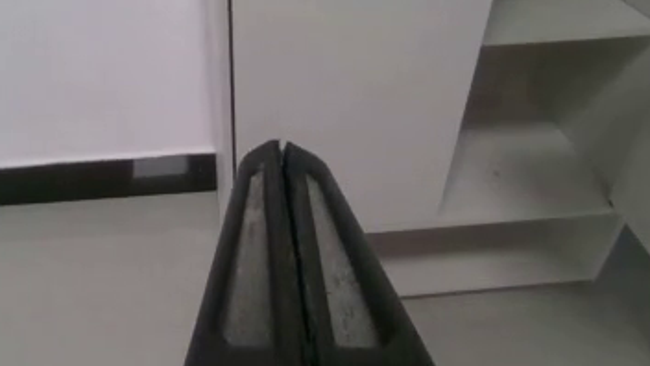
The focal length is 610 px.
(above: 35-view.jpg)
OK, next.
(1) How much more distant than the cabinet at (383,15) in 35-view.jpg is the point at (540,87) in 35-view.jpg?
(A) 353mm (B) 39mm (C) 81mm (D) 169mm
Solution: A
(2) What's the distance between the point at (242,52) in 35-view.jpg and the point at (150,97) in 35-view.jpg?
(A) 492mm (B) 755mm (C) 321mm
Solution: C
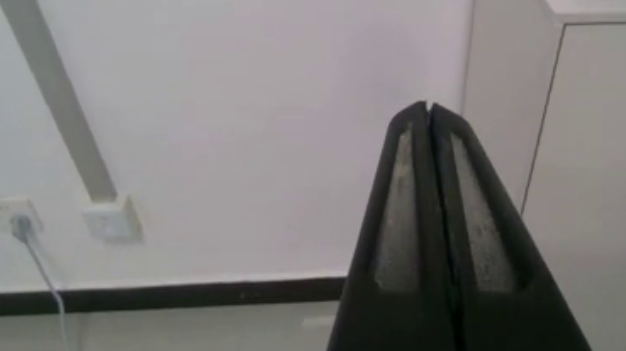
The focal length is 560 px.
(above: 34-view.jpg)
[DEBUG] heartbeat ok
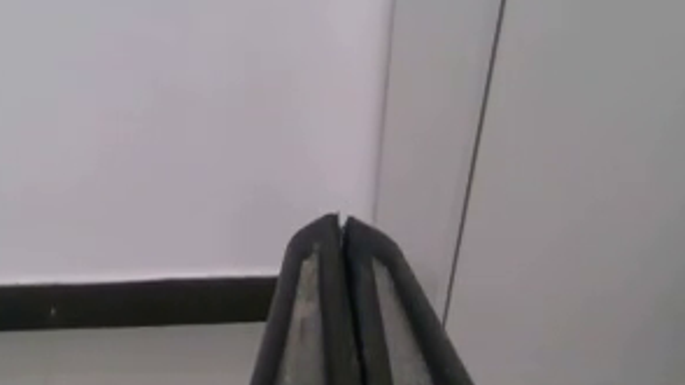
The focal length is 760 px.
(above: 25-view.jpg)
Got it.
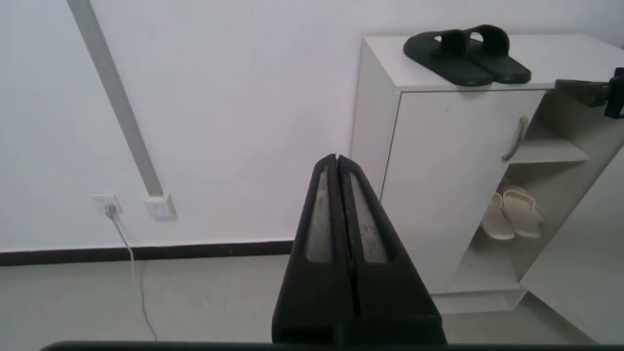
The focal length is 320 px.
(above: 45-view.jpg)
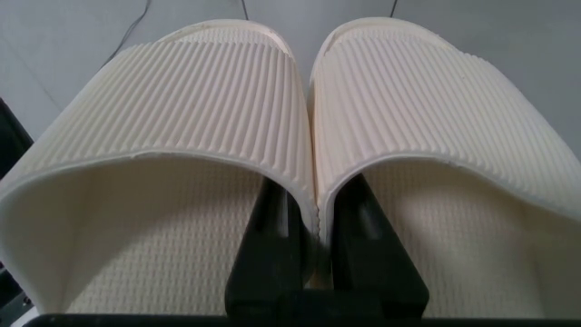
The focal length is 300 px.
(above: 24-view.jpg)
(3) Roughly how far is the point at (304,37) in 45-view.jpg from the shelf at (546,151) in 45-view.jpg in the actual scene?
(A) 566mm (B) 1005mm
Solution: A
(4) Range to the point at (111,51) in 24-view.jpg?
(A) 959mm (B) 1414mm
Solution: A
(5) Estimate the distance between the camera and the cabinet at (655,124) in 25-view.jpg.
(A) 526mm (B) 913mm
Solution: A
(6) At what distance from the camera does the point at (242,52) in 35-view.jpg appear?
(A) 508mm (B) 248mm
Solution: A
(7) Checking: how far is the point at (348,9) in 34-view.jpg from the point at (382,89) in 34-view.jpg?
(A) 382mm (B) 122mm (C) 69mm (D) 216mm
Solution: B
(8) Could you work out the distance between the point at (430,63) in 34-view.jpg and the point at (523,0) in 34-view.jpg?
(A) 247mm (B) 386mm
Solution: A
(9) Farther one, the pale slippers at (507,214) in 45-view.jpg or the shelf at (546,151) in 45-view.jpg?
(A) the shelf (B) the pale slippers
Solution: B
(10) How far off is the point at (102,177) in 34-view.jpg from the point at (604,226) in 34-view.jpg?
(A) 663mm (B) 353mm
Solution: A
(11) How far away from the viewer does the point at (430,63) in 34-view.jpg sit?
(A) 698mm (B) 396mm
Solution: A
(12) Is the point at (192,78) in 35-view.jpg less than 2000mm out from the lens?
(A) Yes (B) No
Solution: A
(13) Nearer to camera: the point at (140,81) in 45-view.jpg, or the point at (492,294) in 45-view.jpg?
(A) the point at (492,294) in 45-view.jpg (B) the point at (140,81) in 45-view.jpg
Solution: B
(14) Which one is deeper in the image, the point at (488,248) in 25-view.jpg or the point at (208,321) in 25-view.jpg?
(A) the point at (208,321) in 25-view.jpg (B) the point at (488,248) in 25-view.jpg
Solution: A
